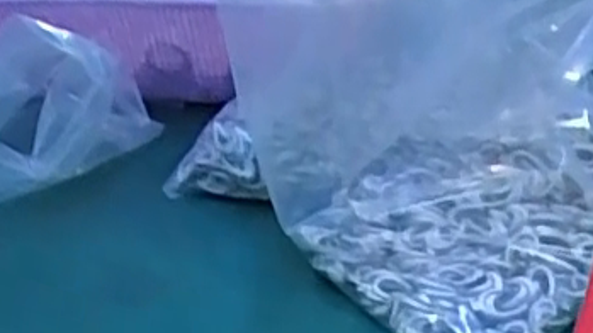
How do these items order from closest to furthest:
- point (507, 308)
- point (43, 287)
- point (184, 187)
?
1. point (507, 308)
2. point (43, 287)
3. point (184, 187)

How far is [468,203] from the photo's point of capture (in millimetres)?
422

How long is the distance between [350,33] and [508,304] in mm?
160

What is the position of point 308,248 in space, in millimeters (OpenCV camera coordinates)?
(5, 37, 430)

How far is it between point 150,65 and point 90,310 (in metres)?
0.18

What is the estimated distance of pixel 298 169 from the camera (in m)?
0.46

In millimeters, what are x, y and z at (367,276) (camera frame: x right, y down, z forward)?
(30, 46, 408)

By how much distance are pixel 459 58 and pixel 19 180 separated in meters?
0.22

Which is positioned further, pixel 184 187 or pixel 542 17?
pixel 184 187

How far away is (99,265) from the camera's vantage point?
1.473ft

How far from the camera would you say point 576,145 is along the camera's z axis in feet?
1.44

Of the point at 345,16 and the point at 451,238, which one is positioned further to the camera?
the point at 345,16

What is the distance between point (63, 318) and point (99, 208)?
75 mm

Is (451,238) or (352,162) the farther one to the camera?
(352,162)

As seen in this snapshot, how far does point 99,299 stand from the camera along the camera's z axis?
1.418ft

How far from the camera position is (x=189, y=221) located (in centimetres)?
48.4

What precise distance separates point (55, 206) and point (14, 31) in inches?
4.53

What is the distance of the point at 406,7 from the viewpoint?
18.29 inches

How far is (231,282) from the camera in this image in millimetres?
442

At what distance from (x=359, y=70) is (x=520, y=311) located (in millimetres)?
150

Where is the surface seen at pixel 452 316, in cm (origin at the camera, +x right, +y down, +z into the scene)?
(6.2, 5.9, 38.1)

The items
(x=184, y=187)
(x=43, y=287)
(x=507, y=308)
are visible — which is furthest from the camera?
(x=184, y=187)

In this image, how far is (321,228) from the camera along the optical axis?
43.5cm
